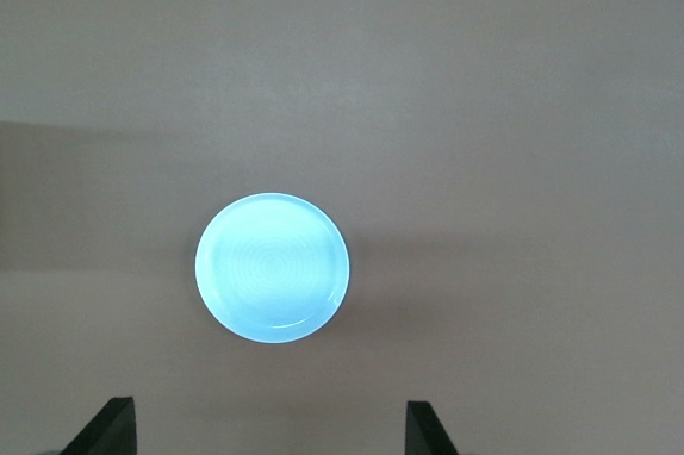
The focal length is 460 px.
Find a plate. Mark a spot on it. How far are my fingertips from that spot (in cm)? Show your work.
Where the fingertips would meet: pixel (275, 412), depth ≈ 16.4 cm
Plate: pixel (272, 266), depth ≈ 56.9 cm
Forward = object depth − fingertip depth = 56.9 − 16.4 = 40.5 cm
Right of the fingertips ≈ -3.0 cm
Down from the fingertips ≈ -3.3 cm
Straight-line distance = √(forward² + right² + down²) = √(40.5² + (-3.0)² + (-3.3)²) = 40.7 cm
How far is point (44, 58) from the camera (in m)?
0.535
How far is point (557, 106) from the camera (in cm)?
53.0
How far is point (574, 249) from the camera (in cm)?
55.9
